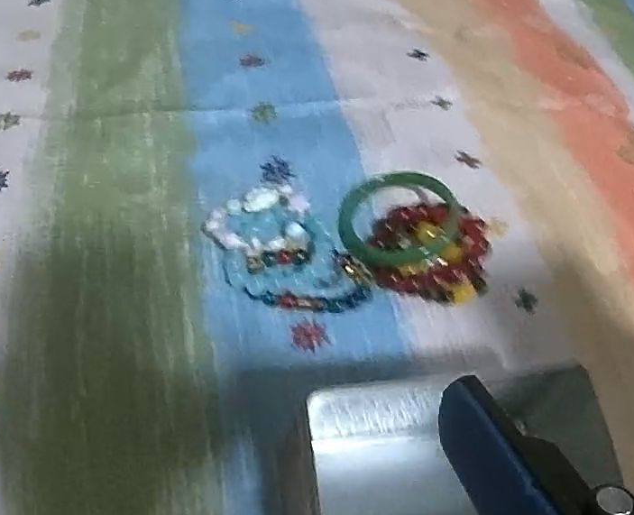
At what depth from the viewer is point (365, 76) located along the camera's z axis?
1.413 feet

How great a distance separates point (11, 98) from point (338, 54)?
26.7 cm

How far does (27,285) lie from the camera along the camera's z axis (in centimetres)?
28.1

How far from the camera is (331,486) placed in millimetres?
251

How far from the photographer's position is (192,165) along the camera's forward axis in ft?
1.165

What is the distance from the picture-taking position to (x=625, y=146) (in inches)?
17.68

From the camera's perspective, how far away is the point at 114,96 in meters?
0.379

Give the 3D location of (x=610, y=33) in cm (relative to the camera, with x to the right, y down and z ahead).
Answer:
(37.6, -26.4, 58.0)

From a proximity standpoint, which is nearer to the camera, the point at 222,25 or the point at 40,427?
the point at 40,427

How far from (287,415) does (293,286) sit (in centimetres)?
7.7

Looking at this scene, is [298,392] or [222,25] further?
[222,25]

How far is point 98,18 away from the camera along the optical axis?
42.8 centimetres

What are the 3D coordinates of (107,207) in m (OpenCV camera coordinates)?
(-0.128, -0.030, 0.322)

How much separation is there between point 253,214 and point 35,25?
0.281m

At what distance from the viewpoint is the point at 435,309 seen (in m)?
0.326

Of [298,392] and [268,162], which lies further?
[268,162]

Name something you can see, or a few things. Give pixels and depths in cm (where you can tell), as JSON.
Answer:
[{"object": "silvery metal box", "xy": [385, 510], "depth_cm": 24.9}, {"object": "red bead bracelet", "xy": [435, 268]}, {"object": "striped cloth", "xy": [114, 85], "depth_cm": 38.5}, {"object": "dark bead string", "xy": [314, 300]}, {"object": "green bangle", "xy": [399, 212]}]

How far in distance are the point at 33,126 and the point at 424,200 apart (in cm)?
27.7
